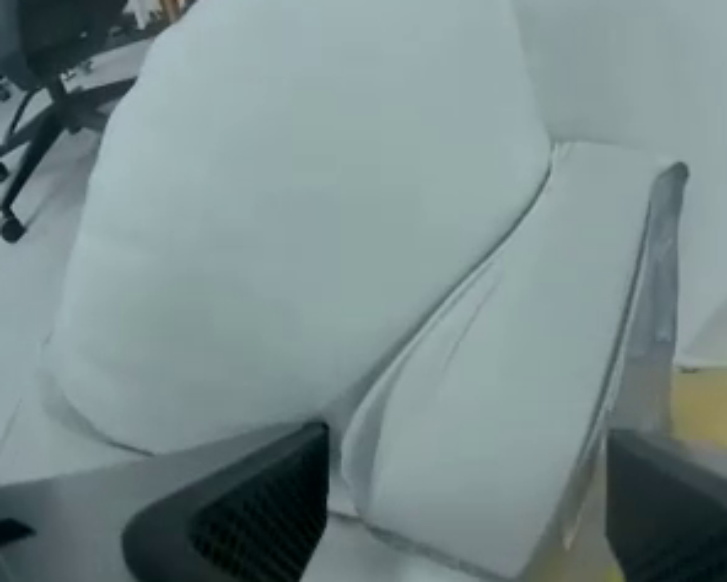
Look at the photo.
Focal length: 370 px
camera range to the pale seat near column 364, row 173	11.5 cm
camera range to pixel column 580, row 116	14.0 cm
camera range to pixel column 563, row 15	12.6 cm
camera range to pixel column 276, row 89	11.1 cm
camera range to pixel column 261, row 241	11.2 cm
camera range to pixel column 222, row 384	11.3 cm
